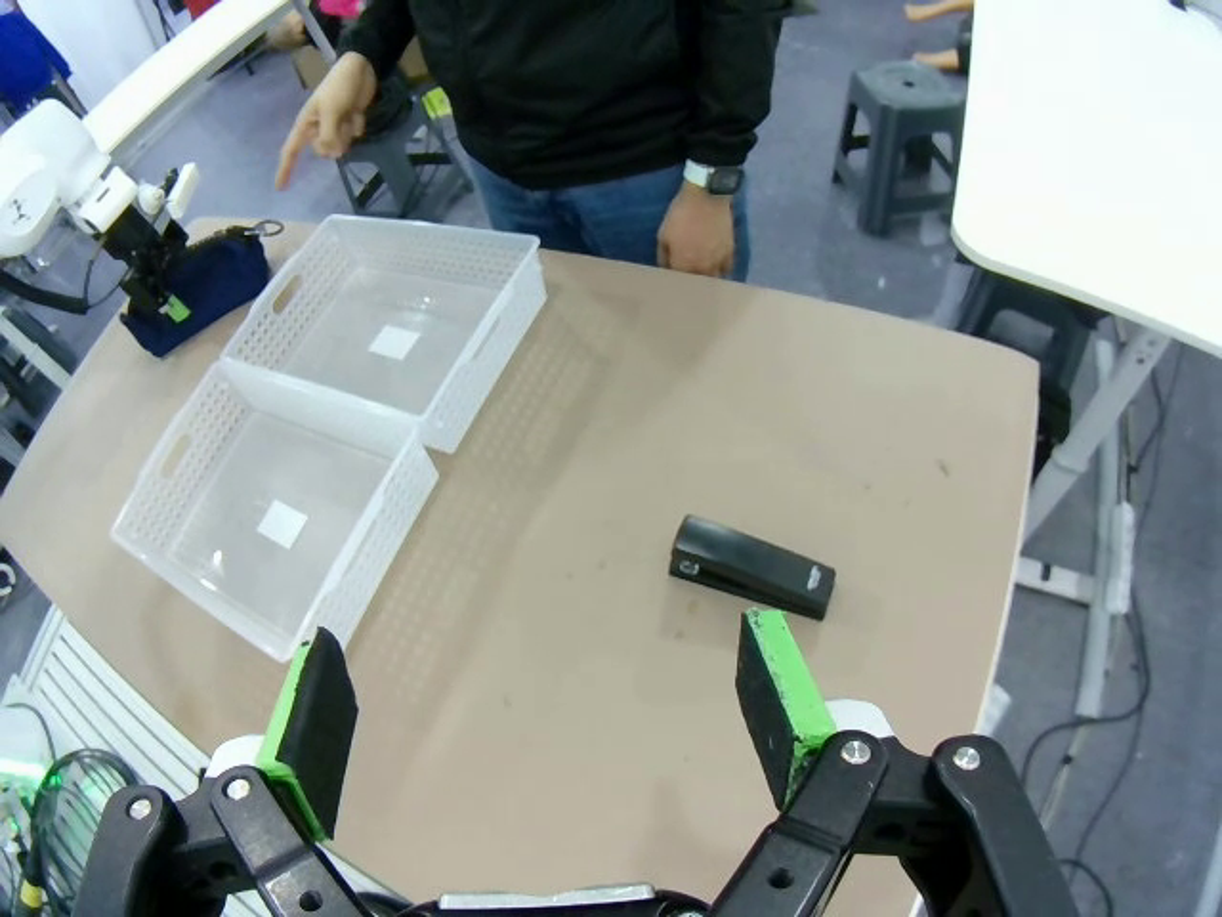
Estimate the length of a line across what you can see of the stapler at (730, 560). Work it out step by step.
Real size ≈ 11.2 cm
Opposite edges: (675, 543), (831, 593)
Apparent size = sqrt((831 - 675)^2 + (593 - 543)^2) = 164 px
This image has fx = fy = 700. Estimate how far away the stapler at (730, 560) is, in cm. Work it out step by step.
Depth = focal length * real size / apparent size = 700 * 11.2 / 164 = 47.8 cm
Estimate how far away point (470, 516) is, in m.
0.57
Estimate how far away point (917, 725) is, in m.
0.42
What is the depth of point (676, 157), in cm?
73.6
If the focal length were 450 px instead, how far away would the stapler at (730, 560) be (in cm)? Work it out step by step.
Depth = focal length * real size / apparent size = 450 * 11.2 / 164 = 30.7 cm
